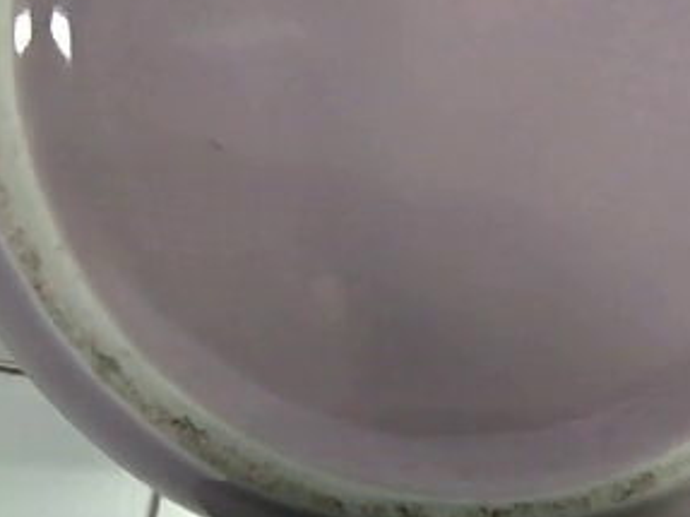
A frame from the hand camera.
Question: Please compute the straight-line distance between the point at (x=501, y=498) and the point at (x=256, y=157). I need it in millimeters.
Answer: 34

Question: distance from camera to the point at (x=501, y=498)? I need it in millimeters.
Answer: 74

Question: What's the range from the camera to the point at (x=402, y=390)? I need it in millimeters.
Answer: 78

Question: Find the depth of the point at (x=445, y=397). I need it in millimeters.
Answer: 77

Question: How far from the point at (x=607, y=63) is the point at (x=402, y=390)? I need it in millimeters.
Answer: 32

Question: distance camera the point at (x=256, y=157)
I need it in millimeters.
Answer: 79

